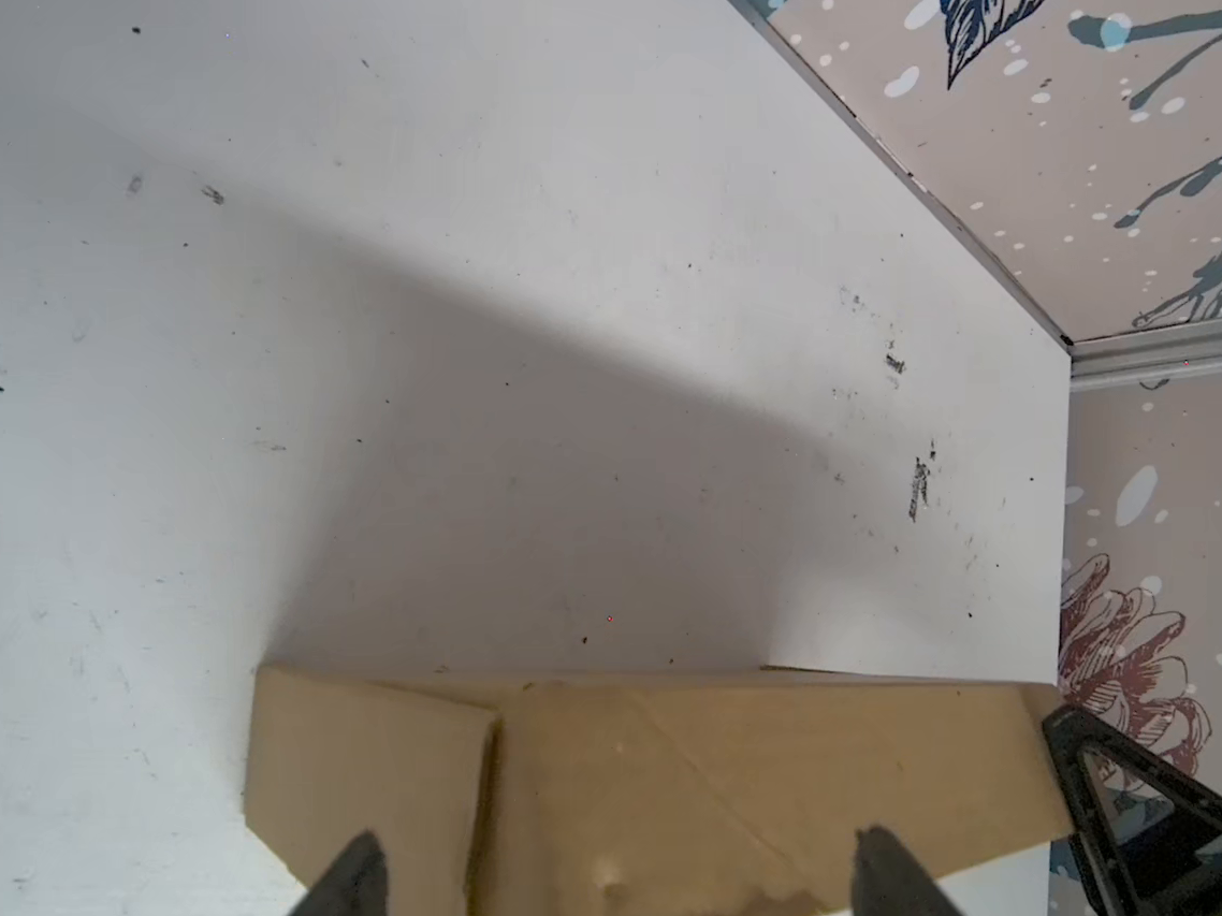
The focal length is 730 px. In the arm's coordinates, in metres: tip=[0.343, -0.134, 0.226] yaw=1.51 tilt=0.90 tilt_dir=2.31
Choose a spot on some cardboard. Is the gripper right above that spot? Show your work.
Cardboard: at (611, 824)
Going straight down, the gripper lands at: (219, 666)
Gap right in the image: about 0.032 m
Gap up in the image: about -0.013 m
Image right, in the arm's axes = (cos(yaw), sin(yaw)) = (cos(1.51), sin(1.51)) = (0.061, 0.998)
Image up, in the arm's axes = (-sin(yaw), cos(yaw)) = (-0.998, 0.061)
Move = gap right * image right + gap up * image up = 0.032 * (0.061, 0.998) + (-0.013) * (-0.998, 0.061) = (0.015, 0.031) m
Goal = tip + move = (0.343, -0.134) + (0.015, 0.031) = (0.358, -0.103) m
Length of the move = sqrt(0.015^2 + 0.031^2) = 0.034 m
Lined up (within 0.02 m)? 0.034 >= 0.02, so no
